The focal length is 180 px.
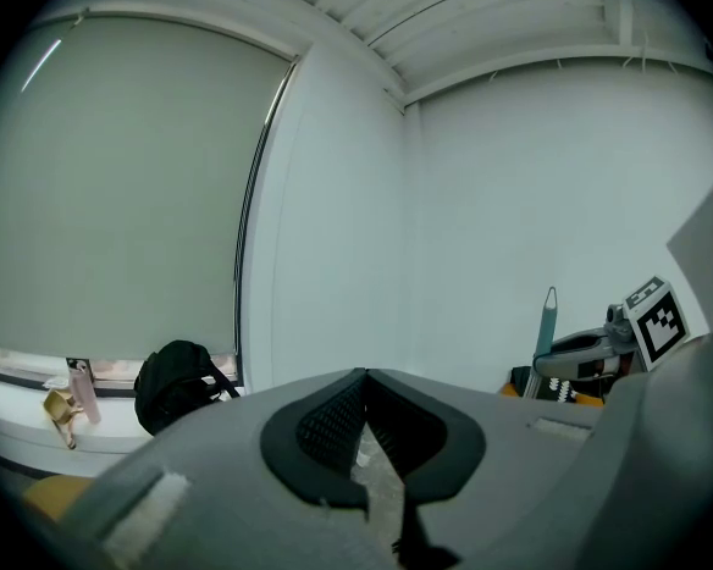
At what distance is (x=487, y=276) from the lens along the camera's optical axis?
97.2 cm

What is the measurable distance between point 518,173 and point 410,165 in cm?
78.9

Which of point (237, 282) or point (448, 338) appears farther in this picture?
point (448, 338)

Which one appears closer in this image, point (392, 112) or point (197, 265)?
point (197, 265)

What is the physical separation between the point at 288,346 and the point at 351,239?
63.4 centimetres

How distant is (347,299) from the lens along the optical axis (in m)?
1.016

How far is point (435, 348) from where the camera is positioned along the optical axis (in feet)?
3.872

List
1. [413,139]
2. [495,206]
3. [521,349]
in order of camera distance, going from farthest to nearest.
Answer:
[413,139] → [495,206] → [521,349]

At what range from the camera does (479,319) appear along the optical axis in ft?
3.277

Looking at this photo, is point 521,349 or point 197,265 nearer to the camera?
point 197,265

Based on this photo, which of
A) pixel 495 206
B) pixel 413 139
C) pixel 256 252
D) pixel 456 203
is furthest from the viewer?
pixel 413 139

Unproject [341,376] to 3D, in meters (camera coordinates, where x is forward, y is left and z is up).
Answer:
(0.098, 0.009, -0.051)

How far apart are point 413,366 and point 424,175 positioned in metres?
1.458

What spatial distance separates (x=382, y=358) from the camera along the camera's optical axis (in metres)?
1.285

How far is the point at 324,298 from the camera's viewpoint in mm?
913

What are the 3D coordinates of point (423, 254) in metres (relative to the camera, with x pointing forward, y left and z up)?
(1.256, -0.472, 0.217)

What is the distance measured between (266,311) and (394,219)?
1.034 meters

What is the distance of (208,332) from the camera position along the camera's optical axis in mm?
735

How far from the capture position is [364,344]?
44.80 inches

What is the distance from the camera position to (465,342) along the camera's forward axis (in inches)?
41.19

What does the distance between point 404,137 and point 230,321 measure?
73.04 inches

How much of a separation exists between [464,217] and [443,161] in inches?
18.98

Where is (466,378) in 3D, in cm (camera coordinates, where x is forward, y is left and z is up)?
(101.9, -71.4, -61.7)
